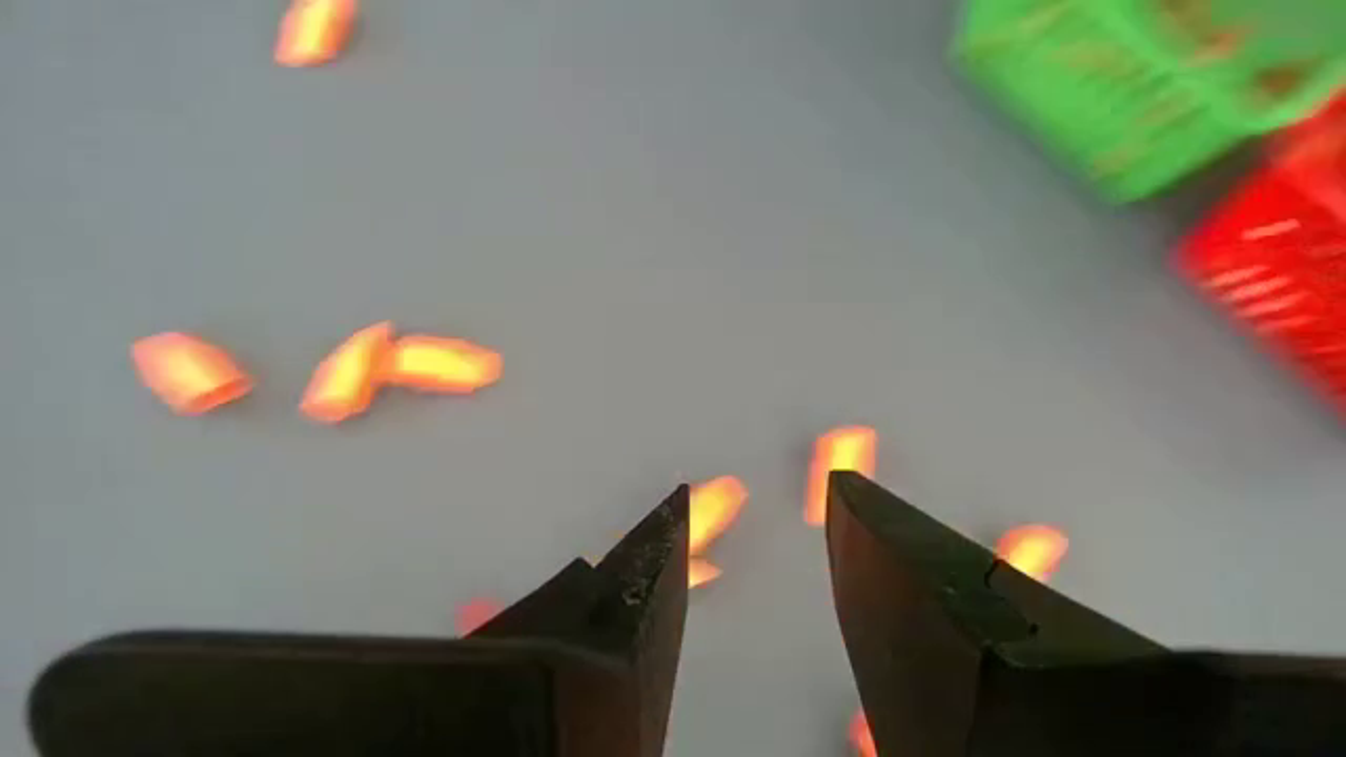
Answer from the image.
> Turned a quarter turn counterclockwise, would the orange paper-wrapped crayon located at (436, 364) sit above the orange crayon stub located at (190, 369) in the picture?
Yes
> Someone behind the camera is looking at the orange crayon stub located at (190, 369). Which way should they turn their head to see the orange paper-wrapped crayon located at (436, 364), left or right?
Right
